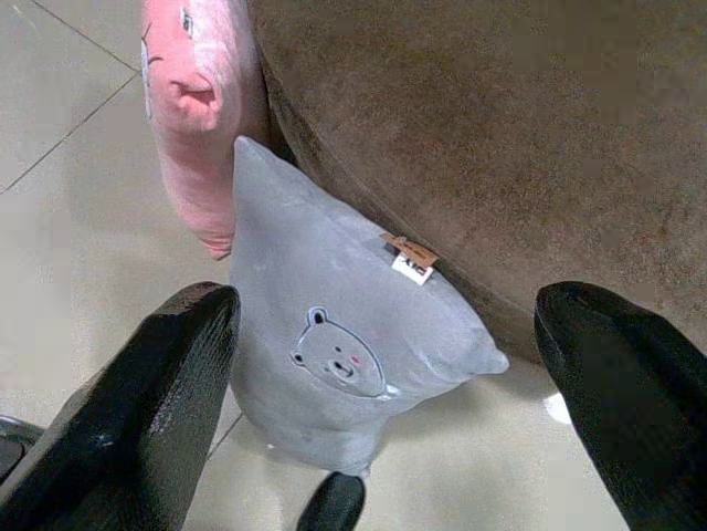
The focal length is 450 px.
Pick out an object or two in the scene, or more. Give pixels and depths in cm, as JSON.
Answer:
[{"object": "grey pillow", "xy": [331, 343], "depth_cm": 34.4}]

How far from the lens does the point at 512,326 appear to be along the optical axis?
35.4cm

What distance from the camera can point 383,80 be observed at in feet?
1.193

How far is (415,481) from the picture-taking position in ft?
2.044

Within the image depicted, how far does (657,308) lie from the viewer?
31.6 centimetres

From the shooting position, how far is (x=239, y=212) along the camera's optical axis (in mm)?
392

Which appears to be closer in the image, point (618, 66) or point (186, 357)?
point (186, 357)

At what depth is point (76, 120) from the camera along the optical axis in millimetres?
836

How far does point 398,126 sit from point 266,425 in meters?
0.351

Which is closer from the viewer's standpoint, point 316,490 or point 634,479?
point 634,479

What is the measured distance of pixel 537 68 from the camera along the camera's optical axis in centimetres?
35.0

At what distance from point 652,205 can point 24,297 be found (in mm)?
843

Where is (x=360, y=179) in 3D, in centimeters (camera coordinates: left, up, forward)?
(-0.8, 6.5, 37.2)

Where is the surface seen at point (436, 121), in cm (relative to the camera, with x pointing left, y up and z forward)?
(-6.7, 10.6, 34.8)

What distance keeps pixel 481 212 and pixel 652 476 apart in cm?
27.8

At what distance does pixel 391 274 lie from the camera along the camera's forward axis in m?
0.331

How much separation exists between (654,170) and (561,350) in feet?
1.005

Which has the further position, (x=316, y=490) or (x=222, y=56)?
(x=316, y=490)
